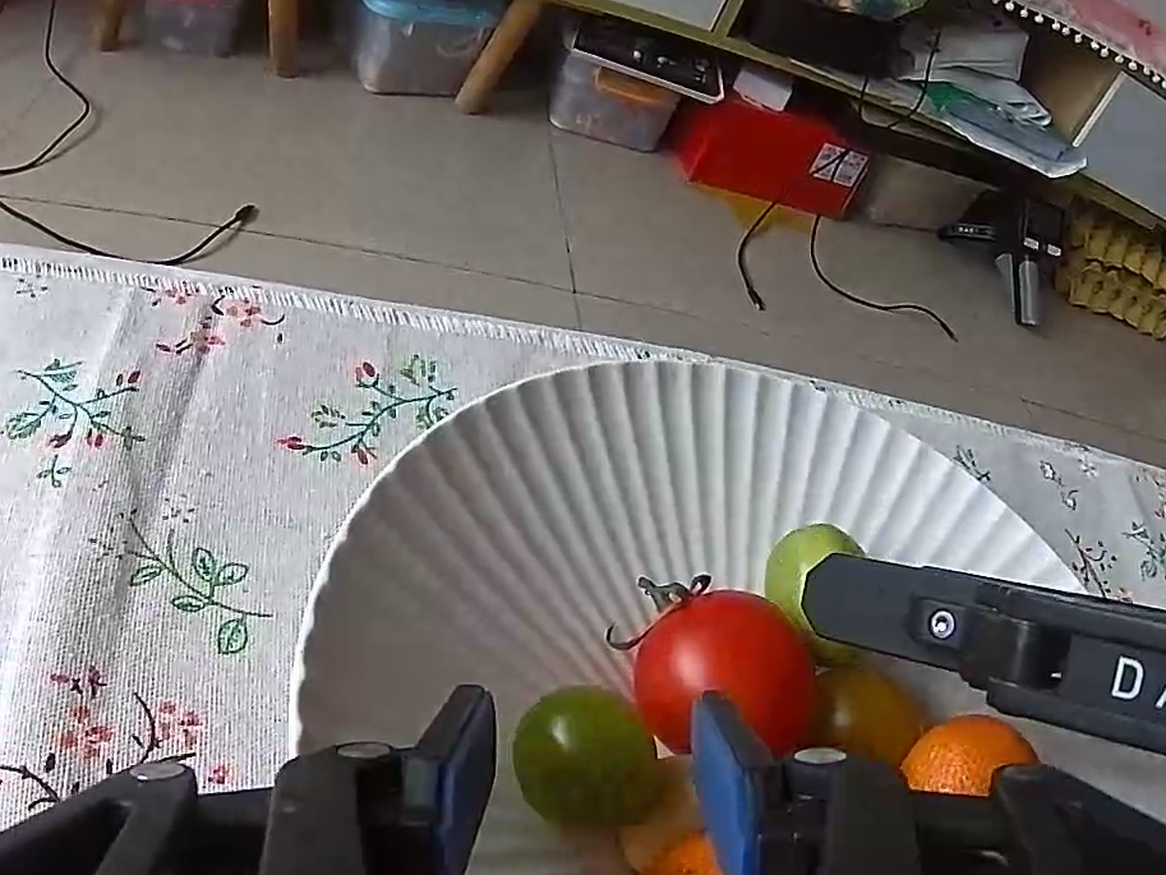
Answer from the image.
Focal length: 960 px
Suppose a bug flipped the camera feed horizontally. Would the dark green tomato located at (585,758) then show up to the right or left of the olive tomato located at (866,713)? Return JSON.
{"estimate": "right"}
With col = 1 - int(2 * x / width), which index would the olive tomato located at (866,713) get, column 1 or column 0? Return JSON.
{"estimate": "column 0"}
